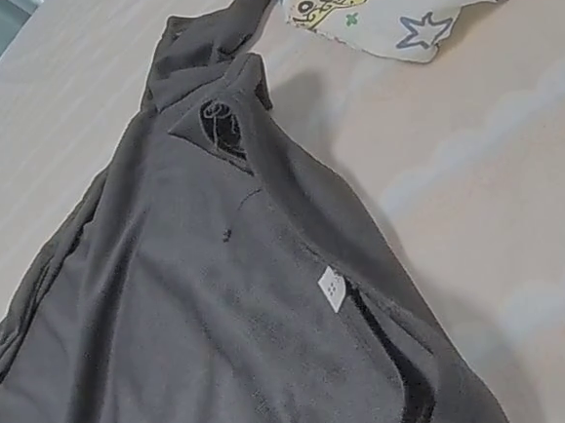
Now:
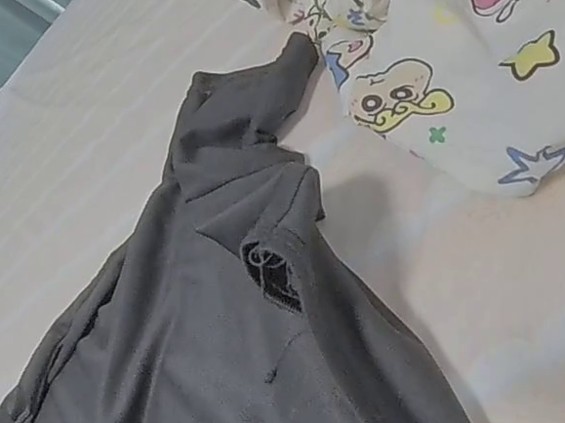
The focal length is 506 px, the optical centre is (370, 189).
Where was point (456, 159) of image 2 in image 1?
[365, 35]
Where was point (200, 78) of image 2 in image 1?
[173, 22]
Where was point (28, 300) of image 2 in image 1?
[18, 242]
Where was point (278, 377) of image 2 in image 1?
[233, 234]
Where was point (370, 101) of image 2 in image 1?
[304, 5]
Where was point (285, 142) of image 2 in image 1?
[241, 54]
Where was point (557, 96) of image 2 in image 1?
out of view
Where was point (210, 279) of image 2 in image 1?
[180, 175]
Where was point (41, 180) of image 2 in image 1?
[28, 142]
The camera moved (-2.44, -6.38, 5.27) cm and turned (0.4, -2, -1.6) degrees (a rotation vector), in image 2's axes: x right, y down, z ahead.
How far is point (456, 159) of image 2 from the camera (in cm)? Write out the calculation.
Same point in image 1: (365, 35)
Lens distortion: small
With the camera's turn undone = (365, 35) rotated by (-0.4, 2, 1.6) degrees = (387, 39)
Shift in y = 39 − 159 = -120 px
Pixels from centre = 39 − 189 = -150 px
Depth = (focal length × move down − pixels from centre × move ahead) / shift = (506 × (-6.38) − (-150) × 5.27) / (-120) = (-3228.28 − (-790.5)) / (-120) = -2437.78 / (-120) = 20.3 cm
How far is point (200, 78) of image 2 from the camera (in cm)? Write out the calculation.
Same point in image 1: (173, 22)
Lens distortion: too large to triangulate
Estimated depth ≈ 36.5 cm
